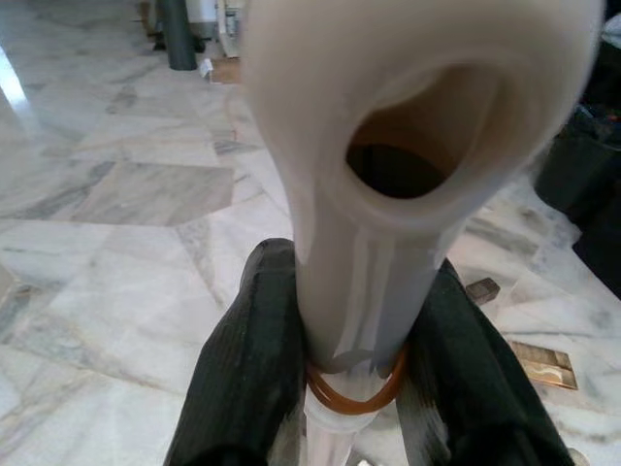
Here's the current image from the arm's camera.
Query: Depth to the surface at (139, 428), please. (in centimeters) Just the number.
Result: 76.5
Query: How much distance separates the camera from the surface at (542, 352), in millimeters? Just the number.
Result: 930
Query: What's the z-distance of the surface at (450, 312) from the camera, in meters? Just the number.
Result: 0.067
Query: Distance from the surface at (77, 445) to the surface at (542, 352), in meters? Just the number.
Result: 1.007
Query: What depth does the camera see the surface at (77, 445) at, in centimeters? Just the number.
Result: 73.8
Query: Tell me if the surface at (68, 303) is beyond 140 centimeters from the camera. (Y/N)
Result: N
